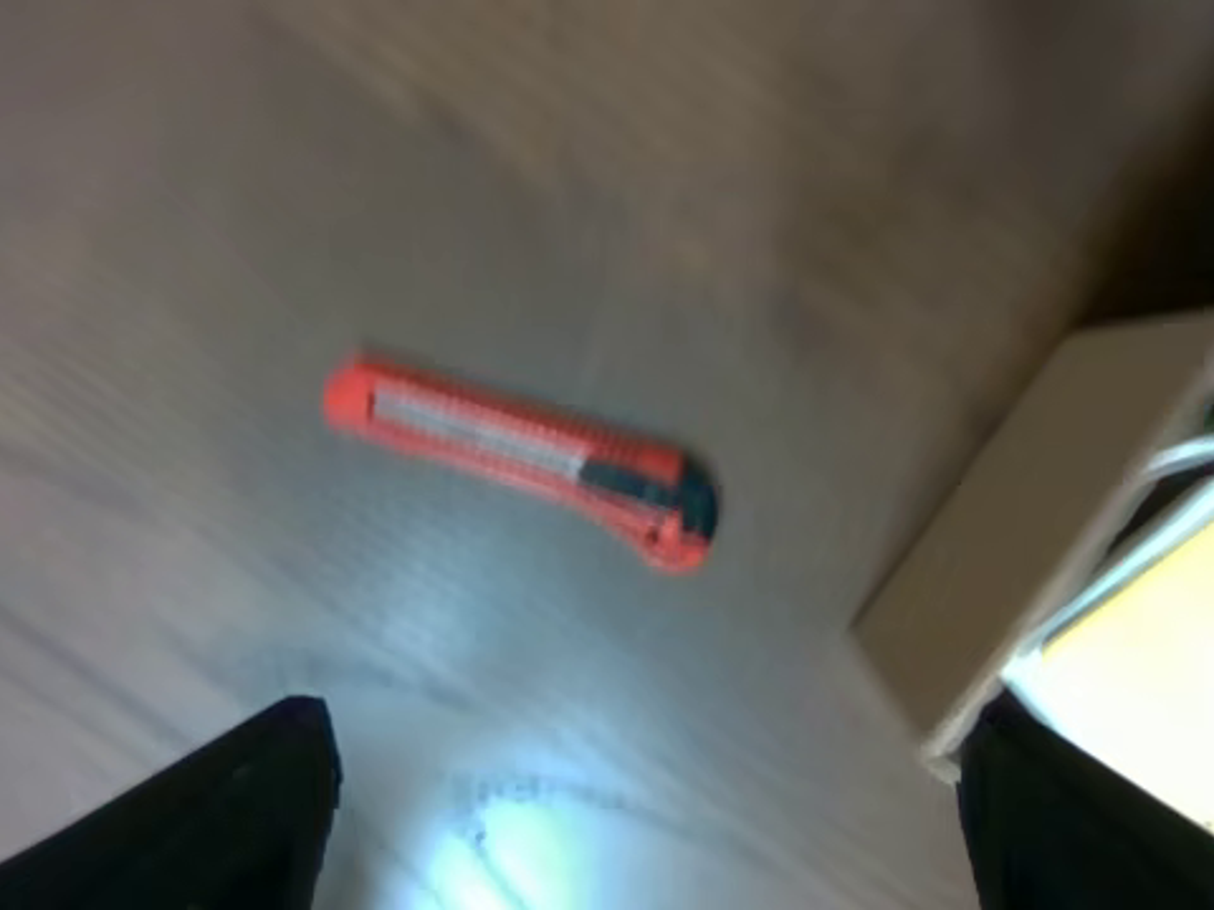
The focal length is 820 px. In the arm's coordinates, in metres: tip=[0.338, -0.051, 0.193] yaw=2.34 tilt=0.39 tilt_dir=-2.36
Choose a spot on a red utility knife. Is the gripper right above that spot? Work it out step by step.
Red utility knife: pixel (628, 479)
Where the gripper would land: (646, 518)
Offset right in the image: about -0.005 m
Offset up in the image: about 0.013 m
Image right, in the arm's axes = (cos(yaw), sin(yaw)) = (cos(2.34), sin(2.34)) = (-0.696, 0.718)
Image up, in the arm's axes = (-sin(yaw), cos(yaw)) = (-0.718, -0.696)
Move = offset right * image right + offset up * image up = -0.005 * (-0.696, 0.718) + 0.013 * (-0.718, -0.696) = (-0.006, -0.013) m
Goal = tip + move = (0.338, -0.051) + (-0.006, -0.013) = (0.332, -0.064) m
Length of the move = sqrt((-0.006)^2 + (-0.013)^2) = 0.014 m
Lined up (within 0.02 m)? 0.014 < 0.02, so yes
